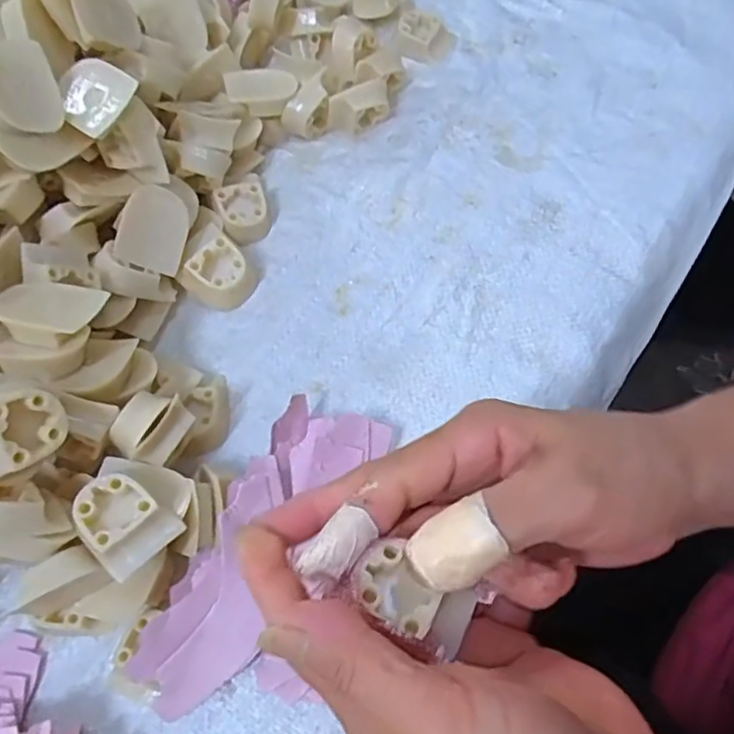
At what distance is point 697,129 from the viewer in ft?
1.415

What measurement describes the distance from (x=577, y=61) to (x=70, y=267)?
0.382 metres

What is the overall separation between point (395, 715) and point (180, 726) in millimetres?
183

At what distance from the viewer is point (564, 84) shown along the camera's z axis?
0.452m

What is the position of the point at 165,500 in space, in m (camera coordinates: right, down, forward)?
(-0.096, 0.064, 0.295)

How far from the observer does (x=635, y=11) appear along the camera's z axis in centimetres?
48.3

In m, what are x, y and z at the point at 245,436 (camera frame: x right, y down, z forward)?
(-0.069, 0.040, 0.350)

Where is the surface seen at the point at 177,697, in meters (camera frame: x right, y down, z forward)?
(-0.089, 0.156, 0.288)

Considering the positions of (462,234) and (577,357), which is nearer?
(577,357)

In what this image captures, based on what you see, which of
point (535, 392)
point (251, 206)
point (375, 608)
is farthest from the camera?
point (251, 206)

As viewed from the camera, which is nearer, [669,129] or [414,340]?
[414,340]

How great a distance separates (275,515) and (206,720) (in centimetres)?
13.1

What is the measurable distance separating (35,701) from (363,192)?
343 mm

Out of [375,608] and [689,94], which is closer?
[375,608]

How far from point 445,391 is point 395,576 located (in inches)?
6.66

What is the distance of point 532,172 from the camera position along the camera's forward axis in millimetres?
422

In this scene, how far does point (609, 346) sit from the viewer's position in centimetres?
36.6

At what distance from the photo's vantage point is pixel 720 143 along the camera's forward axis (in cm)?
42.5

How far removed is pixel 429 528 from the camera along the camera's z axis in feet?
0.648

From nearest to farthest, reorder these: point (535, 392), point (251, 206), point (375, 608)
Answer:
point (375, 608)
point (535, 392)
point (251, 206)

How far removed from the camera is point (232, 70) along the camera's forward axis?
421mm

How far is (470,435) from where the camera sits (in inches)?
8.52

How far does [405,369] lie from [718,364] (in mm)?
951
